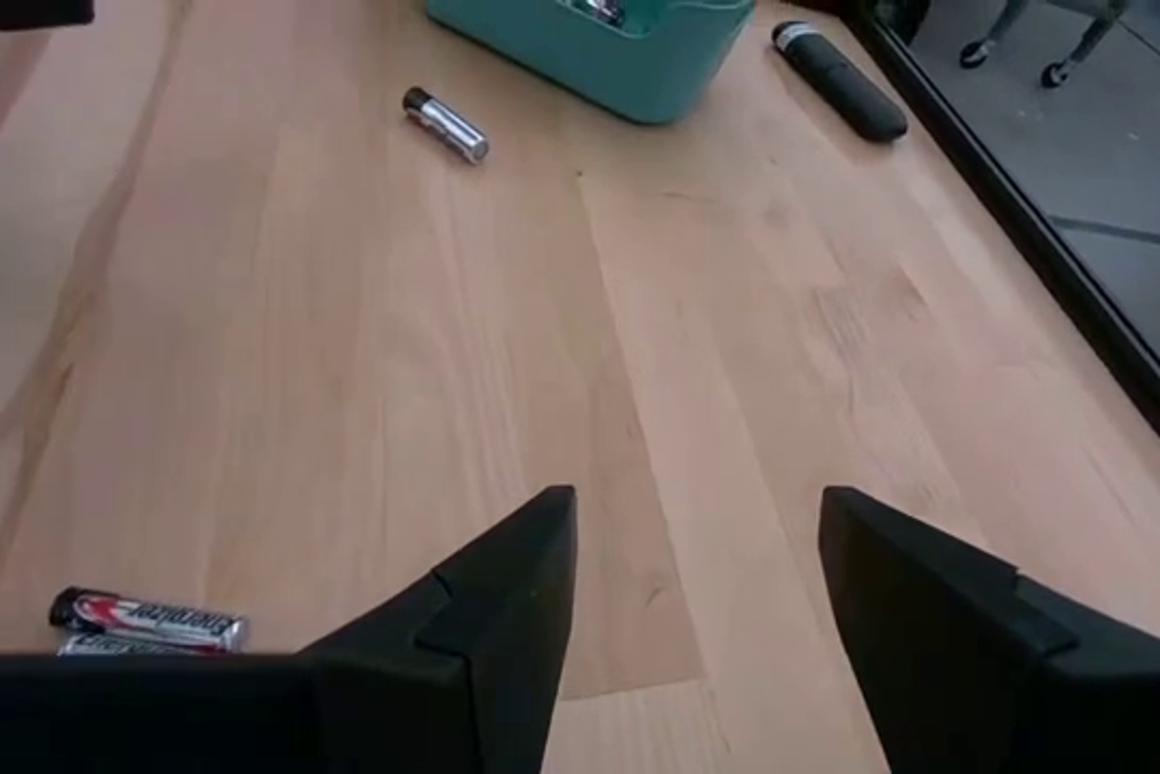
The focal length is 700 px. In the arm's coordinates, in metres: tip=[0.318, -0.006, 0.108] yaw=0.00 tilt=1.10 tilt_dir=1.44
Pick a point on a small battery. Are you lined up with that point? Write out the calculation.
Small battery: at (91, 611)
Spot straight below the gripper: (568, 728)
Offset right in the picture ≈ -0.124 m
Offset up in the picture ≈ 0.013 m
Picture right, in the arm's axes = (cos(yaw), sin(yaw)) = (cos(0.00), sin(0.00)) = (1.000, 0.000)
Picture up, in the arm's axes = (-sin(yaw), cos(yaw)) = (0.000, 1.000)
Move = offset right · picture right + offset up · picture up = -0.124 · (1.000, 0.000) + 0.013 · (0.000, 1.000) = (-0.124, 0.013) m
Target = tip + move = (0.318, -0.006) + (-0.124, 0.013) = (0.194, 0.007) m
Length of the move = √((-0.124)² + 0.013²) = 0.125 m
Lined up (within 0.02 m)? 0.125 ≥ 0.02, so no
